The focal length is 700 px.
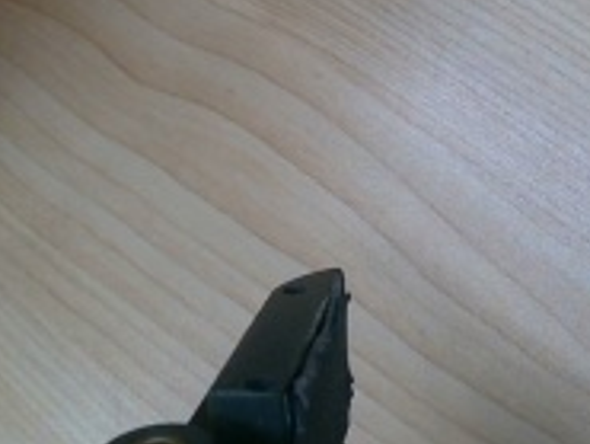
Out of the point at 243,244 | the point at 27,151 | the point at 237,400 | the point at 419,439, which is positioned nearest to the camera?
the point at 237,400

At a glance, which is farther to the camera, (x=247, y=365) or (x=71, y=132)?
(x=71, y=132)

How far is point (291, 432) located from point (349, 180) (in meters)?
0.098

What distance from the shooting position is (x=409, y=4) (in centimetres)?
17.4

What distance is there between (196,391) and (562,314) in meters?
0.081

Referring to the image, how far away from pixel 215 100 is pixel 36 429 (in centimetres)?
8.4

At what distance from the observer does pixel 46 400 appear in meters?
0.162

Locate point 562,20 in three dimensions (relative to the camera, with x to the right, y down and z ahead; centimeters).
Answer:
(6.5, -4.9, 16.3)

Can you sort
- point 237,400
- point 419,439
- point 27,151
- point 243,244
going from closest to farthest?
point 237,400, point 419,439, point 243,244, point 27,151

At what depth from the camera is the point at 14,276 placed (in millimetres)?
173

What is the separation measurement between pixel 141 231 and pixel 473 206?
0.076m

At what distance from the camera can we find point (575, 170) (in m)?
0.150

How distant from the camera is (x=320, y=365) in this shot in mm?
79

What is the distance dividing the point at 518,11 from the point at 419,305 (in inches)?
3.04

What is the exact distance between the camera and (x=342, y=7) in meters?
0.178

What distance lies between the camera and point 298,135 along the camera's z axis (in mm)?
169

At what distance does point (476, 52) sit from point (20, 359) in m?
0.125

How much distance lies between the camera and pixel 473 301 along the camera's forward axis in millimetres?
147

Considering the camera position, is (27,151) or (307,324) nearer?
(307,324)

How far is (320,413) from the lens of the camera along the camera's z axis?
0.078m

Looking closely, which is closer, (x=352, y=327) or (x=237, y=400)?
(x=237, y=400)

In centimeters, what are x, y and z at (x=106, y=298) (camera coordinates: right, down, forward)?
(-4.1, 1.8, 16.6)

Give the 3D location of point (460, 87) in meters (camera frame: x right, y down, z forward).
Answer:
(0.040, -0.032, 0.163)
